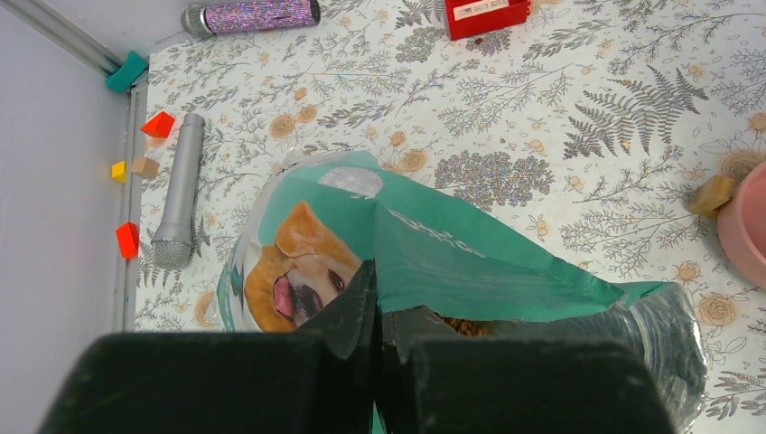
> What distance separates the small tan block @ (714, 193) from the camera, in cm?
Approximately 34.1 cm.
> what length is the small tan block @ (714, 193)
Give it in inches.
That's around 1.6 in.
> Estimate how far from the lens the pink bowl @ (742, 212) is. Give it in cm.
Estimated at 33.1 cm.
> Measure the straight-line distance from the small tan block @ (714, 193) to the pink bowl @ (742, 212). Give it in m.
approx 0.026 m
